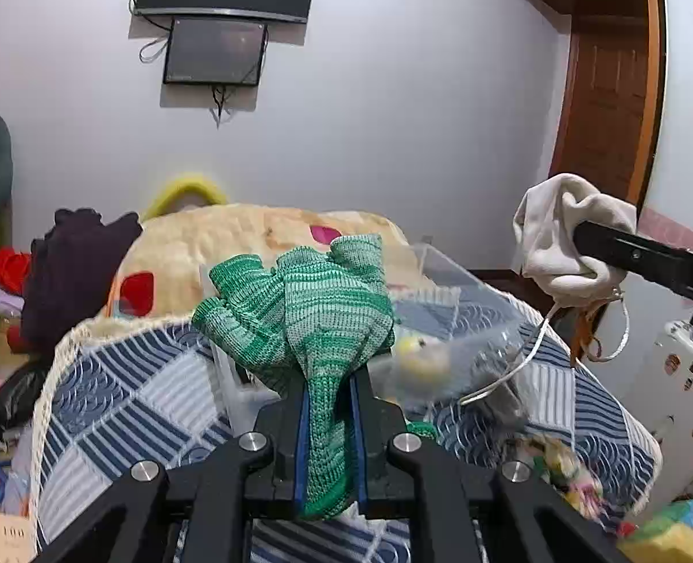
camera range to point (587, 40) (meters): 1.510
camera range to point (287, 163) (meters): 1.522
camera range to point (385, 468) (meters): 0.072
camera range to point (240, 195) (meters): 1.511
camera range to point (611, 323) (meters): 1.153
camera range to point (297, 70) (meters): 1.330
